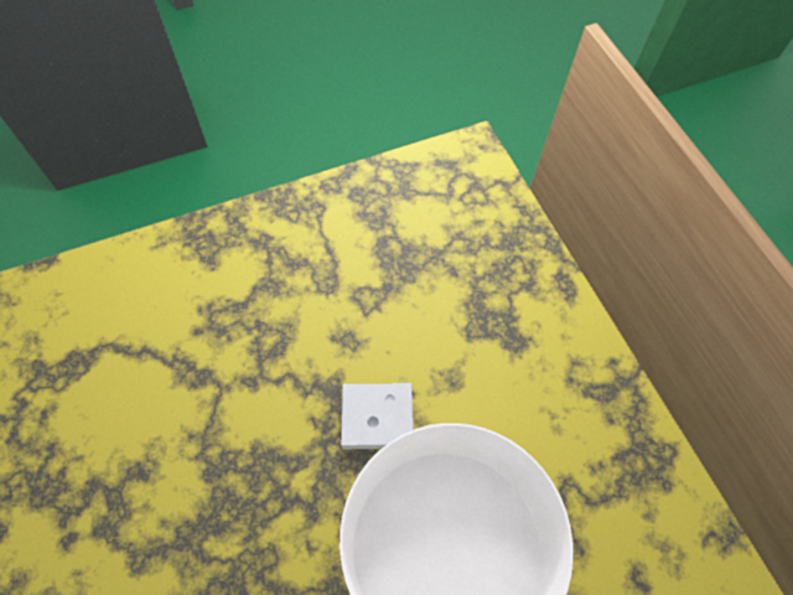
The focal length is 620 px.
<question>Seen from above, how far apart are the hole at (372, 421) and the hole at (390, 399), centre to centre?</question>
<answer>1.4 inches</answer>
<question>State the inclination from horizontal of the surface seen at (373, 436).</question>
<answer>0 deg</answer>
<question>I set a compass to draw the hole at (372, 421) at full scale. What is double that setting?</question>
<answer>0.6 inches</answer>
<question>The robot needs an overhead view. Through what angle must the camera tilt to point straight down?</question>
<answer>27 deg</answer>
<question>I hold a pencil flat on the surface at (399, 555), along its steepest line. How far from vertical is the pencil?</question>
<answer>90 deg</answer>
